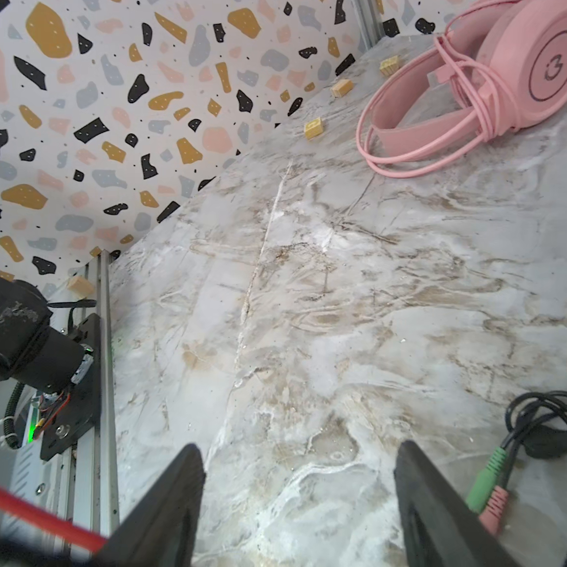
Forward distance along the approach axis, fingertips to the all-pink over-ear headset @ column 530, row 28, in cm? 26 centimeters.
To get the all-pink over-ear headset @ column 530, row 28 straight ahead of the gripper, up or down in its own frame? Up.
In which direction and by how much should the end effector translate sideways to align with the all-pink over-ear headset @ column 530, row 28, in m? 0.20 meters right.
